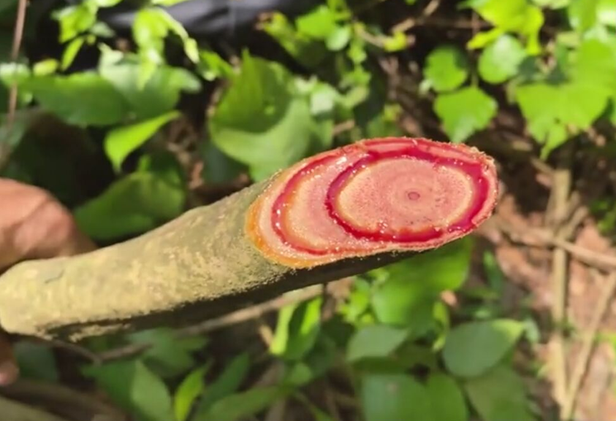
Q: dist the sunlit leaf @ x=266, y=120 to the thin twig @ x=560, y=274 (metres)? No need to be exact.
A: 0.26 metres
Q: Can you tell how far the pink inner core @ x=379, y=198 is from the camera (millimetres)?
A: 477 millimetres
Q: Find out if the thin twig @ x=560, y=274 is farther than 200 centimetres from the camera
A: nope
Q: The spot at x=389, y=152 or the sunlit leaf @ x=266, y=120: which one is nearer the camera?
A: the spot at x=389, y=152
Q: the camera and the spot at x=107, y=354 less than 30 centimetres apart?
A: nope
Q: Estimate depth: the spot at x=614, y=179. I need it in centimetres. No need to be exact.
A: 92 centimetres
